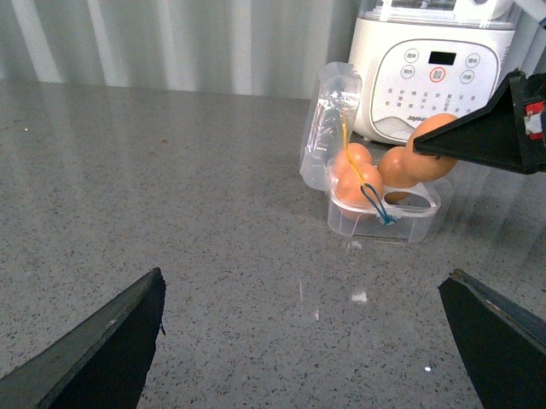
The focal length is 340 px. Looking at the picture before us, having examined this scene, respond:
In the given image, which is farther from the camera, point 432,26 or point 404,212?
point 432,26

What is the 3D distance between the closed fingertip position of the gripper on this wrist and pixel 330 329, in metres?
0.149

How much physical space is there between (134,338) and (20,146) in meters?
0.528

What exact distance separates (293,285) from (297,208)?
0.114 meters

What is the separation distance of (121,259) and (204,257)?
0.069 metres

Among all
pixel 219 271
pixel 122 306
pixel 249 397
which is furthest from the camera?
pixel 219 271

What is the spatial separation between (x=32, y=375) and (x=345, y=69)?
0.297m

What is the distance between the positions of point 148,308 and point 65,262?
240 millimetres

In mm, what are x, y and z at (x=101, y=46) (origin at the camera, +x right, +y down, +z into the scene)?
(-363, -347, 717)

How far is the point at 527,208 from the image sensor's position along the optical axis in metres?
0.394

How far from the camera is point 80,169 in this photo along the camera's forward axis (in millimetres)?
422

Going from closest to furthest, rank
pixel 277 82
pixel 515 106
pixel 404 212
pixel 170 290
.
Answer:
pixel 515 106, pixel 170 290, pixel 404 212, pixel 277 82

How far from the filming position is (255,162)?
459 mm

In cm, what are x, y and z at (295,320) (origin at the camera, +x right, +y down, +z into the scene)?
(1.6, 7.8, 23.9)

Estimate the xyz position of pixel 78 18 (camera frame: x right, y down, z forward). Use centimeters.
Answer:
(-39.8, -39.1, 68.9)

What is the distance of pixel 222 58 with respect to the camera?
28.36 inches

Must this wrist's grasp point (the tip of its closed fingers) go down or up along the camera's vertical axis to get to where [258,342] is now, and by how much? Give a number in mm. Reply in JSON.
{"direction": "down", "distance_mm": 66}

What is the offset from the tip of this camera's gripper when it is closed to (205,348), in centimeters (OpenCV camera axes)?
(-5.2, 6.8, 11.6)

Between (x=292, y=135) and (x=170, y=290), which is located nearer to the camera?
(x=170, y=290)

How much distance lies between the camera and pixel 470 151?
0.248 meters

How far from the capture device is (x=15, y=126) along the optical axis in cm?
54.3

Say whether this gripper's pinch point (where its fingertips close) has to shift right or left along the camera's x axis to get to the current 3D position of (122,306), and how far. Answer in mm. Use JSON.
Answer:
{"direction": "left", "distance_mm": 44}

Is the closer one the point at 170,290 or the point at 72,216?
the point at 170,290

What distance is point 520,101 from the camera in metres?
0.214

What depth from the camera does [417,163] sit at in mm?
296

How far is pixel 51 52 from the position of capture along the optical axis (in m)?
0.732

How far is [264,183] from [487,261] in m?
0.243
